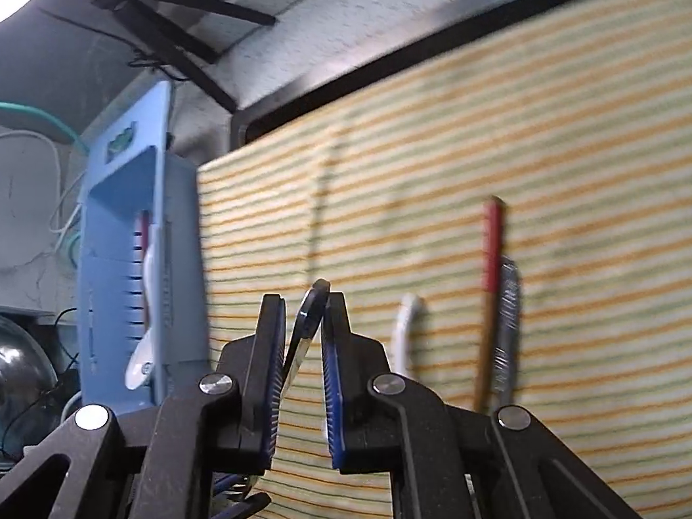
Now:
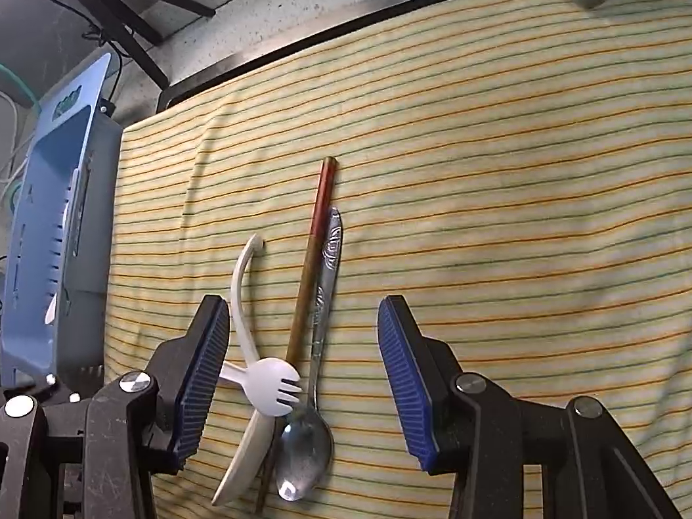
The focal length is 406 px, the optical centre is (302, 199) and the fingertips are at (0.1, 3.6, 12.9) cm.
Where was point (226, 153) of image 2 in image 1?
[350, 194]
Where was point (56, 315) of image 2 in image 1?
[153, 384]
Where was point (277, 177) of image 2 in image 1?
[426, 222]
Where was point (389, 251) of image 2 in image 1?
[576, 303]
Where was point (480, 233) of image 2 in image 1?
[666, 274]
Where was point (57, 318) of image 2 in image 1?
[155, 388]
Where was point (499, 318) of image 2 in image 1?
[686, 360]
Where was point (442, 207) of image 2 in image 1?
[629, 249]
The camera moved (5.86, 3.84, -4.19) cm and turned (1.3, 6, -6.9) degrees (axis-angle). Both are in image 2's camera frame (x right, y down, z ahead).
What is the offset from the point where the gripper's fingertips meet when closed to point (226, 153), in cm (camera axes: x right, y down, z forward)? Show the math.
In image 1: (350, 194)
Lens distortion: small
Corrected for the turn = (350, 194) rotated by (-1.3, -6, 6.9) degrees = (307, 206)
Parallax in x = 307 − 226 = 81 px
Pixels from centre = 307 − 302 = 5 px
Depth = (focal length × move right − pixels from centre × move ahead) ÷ parallax = (406 × 5.86 − 5 × (-4.19)) ÷ 81 = (2379.16 − (-20.95)) ÷ 81 = 2400.11 ÷ 81 = 29.6 cm
Right of the camera = (x − centre x) × depth ÷ focal length = (226 − 302) × 29.6 ÷ 406 = -5.5 cm
Down from the camera = (y − centre y) × depth ÷ focal length = (153 − 199) × 29.6 ÷ 406 = -3.4 cm
Offset = (right, down, depth) − fingertips = (-5.5, -3.4, 29.6) − (0.1, 3.6, 12.9) = (-5.6, -7.0, 16.7) cm
Between the fingers? no
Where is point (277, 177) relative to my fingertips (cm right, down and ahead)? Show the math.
In image 1: (426, 222)
Lens distortion: small
Corrected for the turn = (426, 222) rotated by (-1.3, -6, 6.9) degrees = (377, 242)
Parallax in x = 377 − 277 = 100 px
Pixels from centre = 377 − 302 = 75 px
Depth = (focal length × move right − pixels from centre × move ahead) ÷ parallax = (406 × 5.86 − 75 × (-4.19)) ÷ 100 = (2379.16 − (-314.25)) ÷ 100 = 2693.41 ÷ 100 = 26.9 cm
Right of the camera = (x − centre x) × depth ÷ focal length = (277 − 302) × 26.9 ÷ 406 = -1.7 cm
Down from the camera = (y − centre y) × depth ÷ focal length = (177 − 199) × 26.9 ÷ 406 = -1.5 cm
Offset = (right, down, depth) − fingertips = (-1.7, -1.5, 26.9) − (0.1, 3.6, 12.9) = (-1.8, -5.1, 14.0) cm
Between the fingers? no
